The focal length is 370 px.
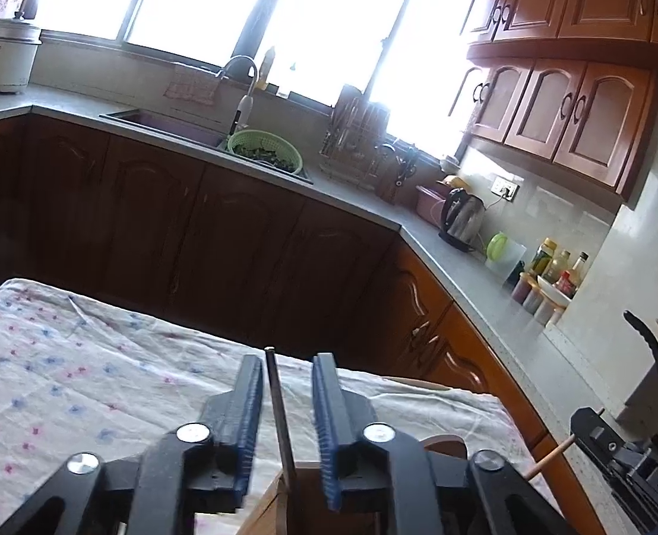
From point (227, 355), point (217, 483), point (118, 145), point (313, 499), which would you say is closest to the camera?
point (217, 483)

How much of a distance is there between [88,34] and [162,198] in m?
1.228

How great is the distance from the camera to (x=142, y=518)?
1.85 inches

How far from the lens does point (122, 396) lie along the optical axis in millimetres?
289

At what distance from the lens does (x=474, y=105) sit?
1.497 metres

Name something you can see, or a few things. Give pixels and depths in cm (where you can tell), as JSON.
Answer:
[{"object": "green colander", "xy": [265, 152]}, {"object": "thin grey metal utensil handle", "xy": [280, 417]}, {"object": "kettle", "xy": [461, 221], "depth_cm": 141.6}, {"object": "cloth-covered table", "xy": [34, 387], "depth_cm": 23.7}]

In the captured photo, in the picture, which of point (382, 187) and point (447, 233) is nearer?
point (447, 233)

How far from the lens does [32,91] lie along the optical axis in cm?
105.0

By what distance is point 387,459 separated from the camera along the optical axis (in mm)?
70

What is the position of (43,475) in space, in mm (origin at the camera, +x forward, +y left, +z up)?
(179, 209, -160)

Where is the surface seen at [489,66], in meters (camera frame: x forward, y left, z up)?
(1.428, -0.789, 0.938)

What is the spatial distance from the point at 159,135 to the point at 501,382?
46.56 inches

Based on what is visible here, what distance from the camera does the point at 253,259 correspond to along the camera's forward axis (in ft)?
4.198

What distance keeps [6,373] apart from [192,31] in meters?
1.854

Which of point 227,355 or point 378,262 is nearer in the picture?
point 227,355

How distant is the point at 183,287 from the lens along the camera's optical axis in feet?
4.207

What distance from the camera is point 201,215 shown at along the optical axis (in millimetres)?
1174

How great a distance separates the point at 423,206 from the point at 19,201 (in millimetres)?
1736
